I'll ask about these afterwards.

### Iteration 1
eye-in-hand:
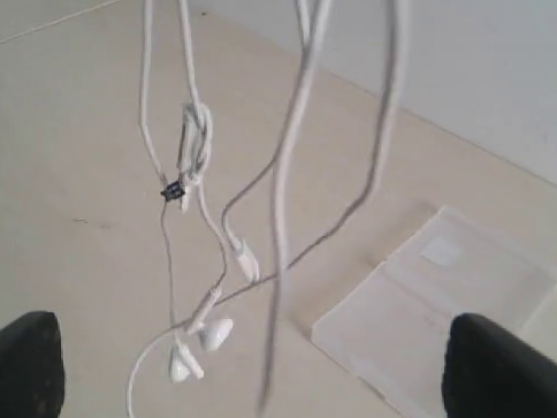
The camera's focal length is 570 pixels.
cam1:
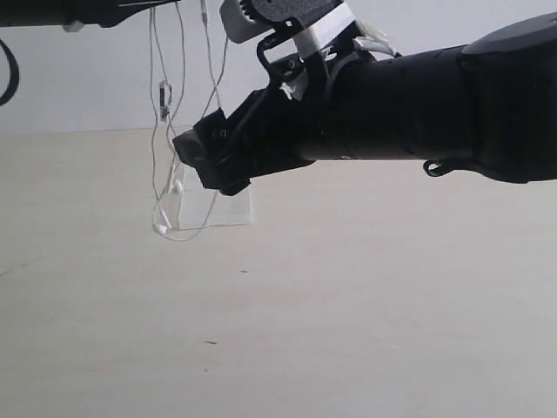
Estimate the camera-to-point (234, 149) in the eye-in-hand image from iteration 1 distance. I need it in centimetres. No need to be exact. 59 cm
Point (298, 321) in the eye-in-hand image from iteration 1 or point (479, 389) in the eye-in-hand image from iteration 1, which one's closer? Point (479, 389) in the eye-in-hand image from iteration 1

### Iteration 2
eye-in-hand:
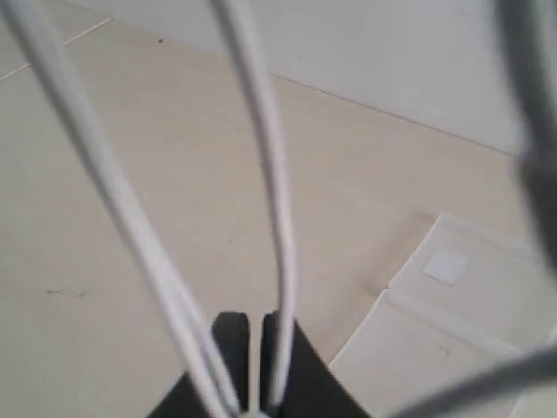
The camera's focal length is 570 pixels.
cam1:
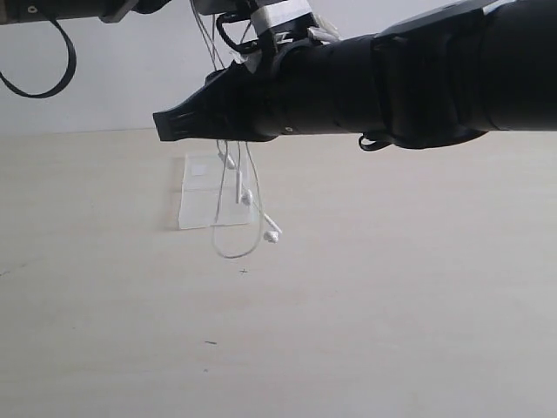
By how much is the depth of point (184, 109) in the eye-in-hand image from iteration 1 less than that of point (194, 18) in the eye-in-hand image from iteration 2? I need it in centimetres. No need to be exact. 10 cm
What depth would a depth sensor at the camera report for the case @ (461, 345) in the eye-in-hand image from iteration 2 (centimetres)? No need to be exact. 41 cm
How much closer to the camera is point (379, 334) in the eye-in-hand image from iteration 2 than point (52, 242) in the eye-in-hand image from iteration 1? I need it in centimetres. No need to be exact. 7 cm
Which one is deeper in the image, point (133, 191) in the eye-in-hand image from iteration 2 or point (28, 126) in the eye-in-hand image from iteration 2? Point (28, 126) in the eye-in-hand image from iteration 2
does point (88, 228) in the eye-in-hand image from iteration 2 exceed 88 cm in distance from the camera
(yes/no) No
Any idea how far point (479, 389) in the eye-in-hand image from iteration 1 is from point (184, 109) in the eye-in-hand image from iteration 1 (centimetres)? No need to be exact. 56 cm
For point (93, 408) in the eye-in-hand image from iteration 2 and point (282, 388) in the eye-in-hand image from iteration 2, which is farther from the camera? Point (93, 408) in the eye-in-hand image from iteration 2
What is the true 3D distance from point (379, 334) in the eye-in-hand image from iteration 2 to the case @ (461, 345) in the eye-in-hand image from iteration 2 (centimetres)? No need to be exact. 6 cm
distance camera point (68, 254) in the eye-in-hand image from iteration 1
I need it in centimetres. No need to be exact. 48 cm
